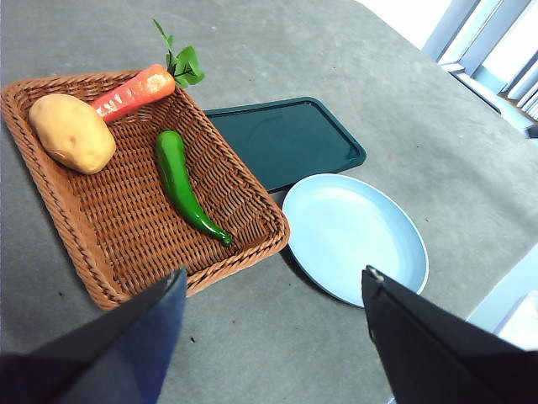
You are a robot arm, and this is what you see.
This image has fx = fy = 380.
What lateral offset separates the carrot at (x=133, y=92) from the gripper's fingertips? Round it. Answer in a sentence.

The left/right gap between the gripper fingers and the carrot at (x=133, y=92) measures 6 inches to the left.

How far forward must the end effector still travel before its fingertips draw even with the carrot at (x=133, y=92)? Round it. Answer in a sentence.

Along the gripper's pointing direction, the carrot at (x=133, y=92) lies ahead of the fingertips by 13 inches.

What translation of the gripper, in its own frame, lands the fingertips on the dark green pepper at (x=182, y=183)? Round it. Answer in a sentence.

Using the gripper's own axes, the move from the fingertips to the dark green pepper at (x=182, y=183) is 4 inches to the left, 2 inches down and 11 inches forward.

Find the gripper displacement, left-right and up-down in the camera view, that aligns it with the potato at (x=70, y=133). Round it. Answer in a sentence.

The horizontal and vertical correction to target the potato at (x=70, y=133) is 8 inches to the left and 0 inches up.

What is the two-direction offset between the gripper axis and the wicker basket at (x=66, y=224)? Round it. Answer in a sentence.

In the gripper frame, pointing the fingers straight at the wicker basket at (x=66, y=224) calls for a shift of 7 inches to the left and 2 inches down.

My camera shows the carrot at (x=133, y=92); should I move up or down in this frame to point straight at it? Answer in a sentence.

To aim directly at the carrot at (x=133, y=92), the end effector must shift, in its own camera frame, up.

